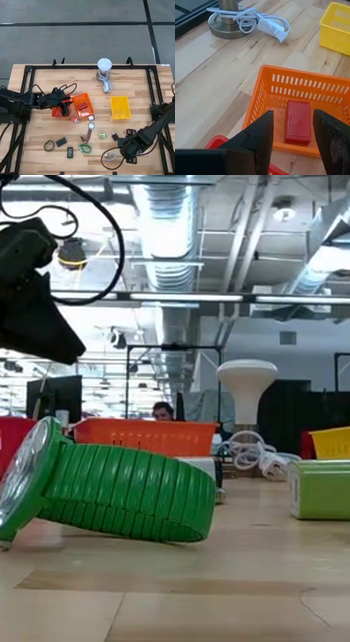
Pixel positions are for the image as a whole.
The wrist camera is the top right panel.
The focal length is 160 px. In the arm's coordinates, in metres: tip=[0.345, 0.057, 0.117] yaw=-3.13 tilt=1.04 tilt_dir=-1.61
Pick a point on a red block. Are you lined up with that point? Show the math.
Red block: at (297, 121)
Where the gripper would land if lowered straight down: (280, 165)
Offset right in the picture: about 0.024 m
Offset up in the picture: about 0.055 m
Picture right, in the arm's axes = (cos(yaw), sin(yaw)) = (cos(-3.13), sin(-3.13)) = (-1.000, -0.012)
Picture up, in the arm's axes = (-sin(yaw), cos(yaw)) = (0.012, -1.000)
Move = offset right * picture right + offset up * picture up = 0.024 * (-1.000, -0.012) + 0.055 * (0.012, -1.000) = (-0.023, -0.055) m
Target = tip + move = (0.345, 0.057) + (-0.023, -0.055) = (0.322, 0.002) m
Distance to move = sqrt((-0.023)^2 + (-0.055)^2) = 0.060 m
Lined up (within 0.02 m)? 0.060 >= 0.02, so no
